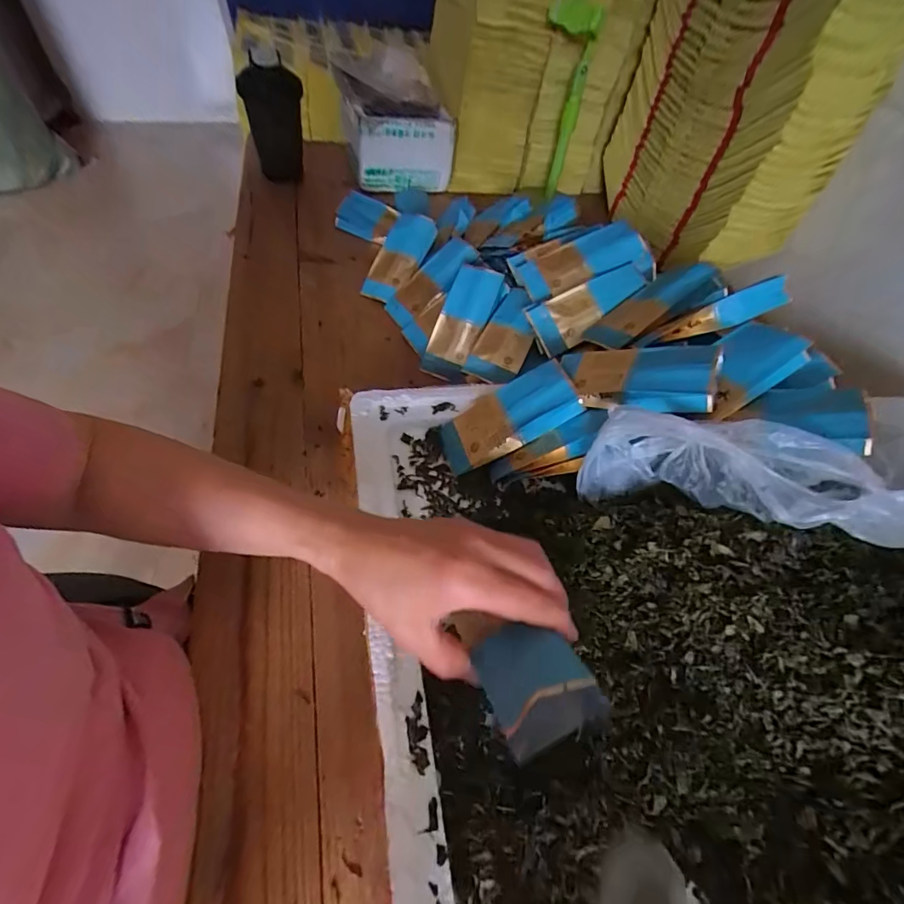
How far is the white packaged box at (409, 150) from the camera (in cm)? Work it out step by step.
Edges: (352, 151), (454, 151)
Actual size: about 15.6 cm
Size in pixels = 454 - 352 = 102 px
Focal length: about 470 px
Distance from the camera = focal length * actual size / size in pixels = 470 * 15.6 / 102 = 71.9 cm
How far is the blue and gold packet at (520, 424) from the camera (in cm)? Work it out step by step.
Edges: (443, 452), (572, 383)
Actual size: about 13.0 cm
Size in pixels = sqrt((572 - 443)^2 + (452 - 383)^2) = 146 px
Distance from the camera = focal length * actual size / size in pixels = 470 * 13.0 / 146 = 41.8 cm
